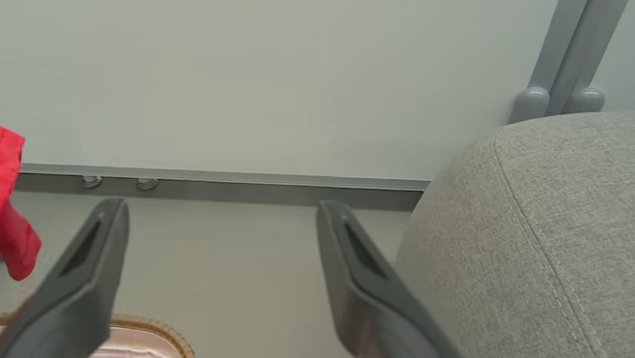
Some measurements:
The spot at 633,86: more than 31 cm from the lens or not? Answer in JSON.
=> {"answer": true}
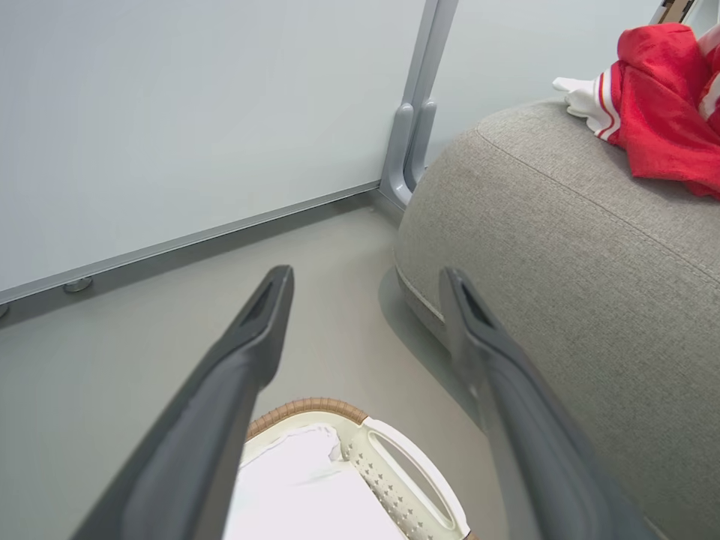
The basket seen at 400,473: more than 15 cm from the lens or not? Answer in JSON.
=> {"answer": true}
